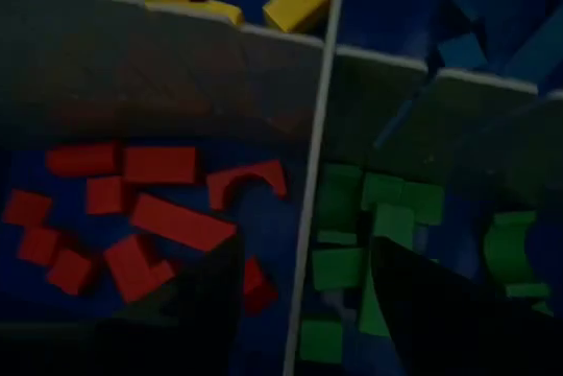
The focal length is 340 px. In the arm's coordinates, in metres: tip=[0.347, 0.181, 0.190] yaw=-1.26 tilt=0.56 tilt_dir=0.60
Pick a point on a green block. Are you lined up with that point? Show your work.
Green block: pixel (337, 262)
Spot straight below the gripper: (330, 253)
Gap right in the image ≈ 0.005 m
Gap up in the image ≈ -0.007 m
Image right, in the arm's axes = (cos(yaw), sin(yaw)) = (cos(-1.26), sin(-1.26)) = (0.306, -0.952)
Image up, in the arm's axes = (-sin(yaw), cos(yaw)) = (0.952, 0.306)
Move = gap right × image right + gap up × image up = 0.005 × (0.306, -0.952) + (-0.007) × (0.952, 0.306) = (-0.005, -0.007) m
Goal = tip + move = (0.347, 0.181) + (-0.005, -0.007) = (0.342, 0.174) m
Distance to move = √((-0.005)² + (-0.007)²) = 0.009 m
Lined up (within 0.02 m)? 0.009 < 0.02, so yes
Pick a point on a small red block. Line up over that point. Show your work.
Small red block: pixel (29, 205)
Spot straight below the gripper: (330, 253)
Gap right in the image ≈ -0.266 m
Gap up in the image ≈ 0.042 m
Image right, in the arm's axes = (cos(yaw), sin(yaw)) = (cos(-1.26), sin(-1.26)) = (0.306, -0.952)
Image up, in the arm's axes = (-sin(yaw), cos(yaw)) = (0.952, 0.306)
Move = gap right × image right + gap up × image up = -0.266 × (0.306, -0.952) + 0.042 × (0.952, 0.306) = (-0.041, 0.266) m
Goal = tip + move = (0.347, 0.181) + (-0.041, 0.266) = (0.306, 0.447) m
Distance to move = √((-0.041)² + 0.266²) = 0.269 m
Lined up before moving (within 0.02 m)? 0.269 ≥ 0.02, so no
